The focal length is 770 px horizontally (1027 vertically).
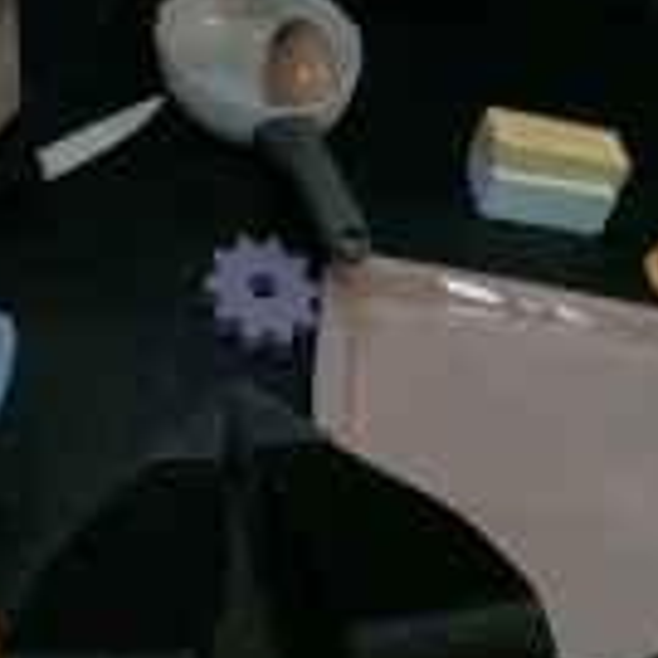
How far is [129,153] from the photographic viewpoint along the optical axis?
37.9 centimetres

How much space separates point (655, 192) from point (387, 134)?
0.496ft

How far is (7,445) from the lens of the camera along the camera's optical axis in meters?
0.275

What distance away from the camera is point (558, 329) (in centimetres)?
37.0

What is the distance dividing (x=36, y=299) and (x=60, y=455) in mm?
64

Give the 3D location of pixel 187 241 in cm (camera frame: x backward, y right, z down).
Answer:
(-35.4, -6.6, -3.1)

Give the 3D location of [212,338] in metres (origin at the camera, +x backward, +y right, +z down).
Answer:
(-0.325, -0.050, 0.003)

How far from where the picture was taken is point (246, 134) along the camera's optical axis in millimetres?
385

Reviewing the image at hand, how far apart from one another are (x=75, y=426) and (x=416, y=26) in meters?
0.320

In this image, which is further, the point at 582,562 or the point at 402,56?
the point at 402,56

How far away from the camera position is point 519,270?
39.0 centimetres

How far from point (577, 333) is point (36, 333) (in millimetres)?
243

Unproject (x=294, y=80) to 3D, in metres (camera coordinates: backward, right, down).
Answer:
(-0.398, -0.018, -0.097)

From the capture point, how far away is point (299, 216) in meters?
0.379

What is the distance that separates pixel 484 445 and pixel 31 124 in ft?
0.827

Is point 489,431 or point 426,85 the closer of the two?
point 489,431

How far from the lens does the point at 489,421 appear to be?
33.1cm

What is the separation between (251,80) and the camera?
0.427 meters

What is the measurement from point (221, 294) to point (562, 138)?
0.612ft

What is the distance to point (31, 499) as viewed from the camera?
0.871 ft
